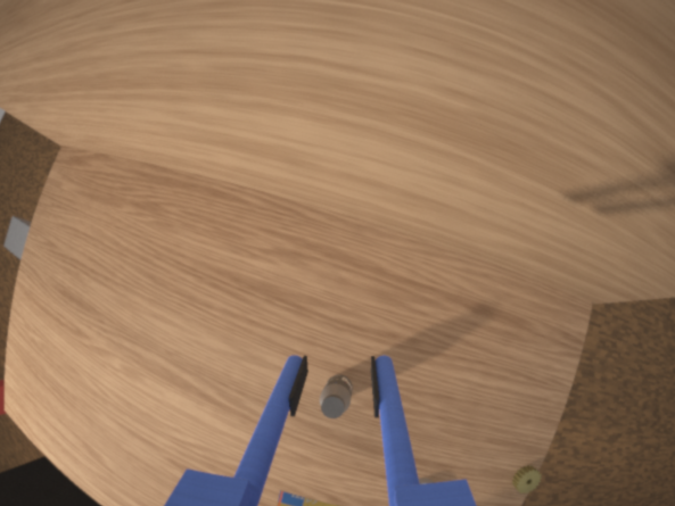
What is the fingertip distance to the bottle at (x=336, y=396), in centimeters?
25.4 centimeters
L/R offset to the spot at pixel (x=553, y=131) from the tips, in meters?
right by 0.138 meters
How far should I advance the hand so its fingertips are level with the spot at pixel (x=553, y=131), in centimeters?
3.1 centimeters
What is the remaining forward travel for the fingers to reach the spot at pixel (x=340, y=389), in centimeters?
22.9 centimeters
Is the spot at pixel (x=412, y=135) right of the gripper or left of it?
right
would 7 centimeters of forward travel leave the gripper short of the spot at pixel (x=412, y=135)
yes
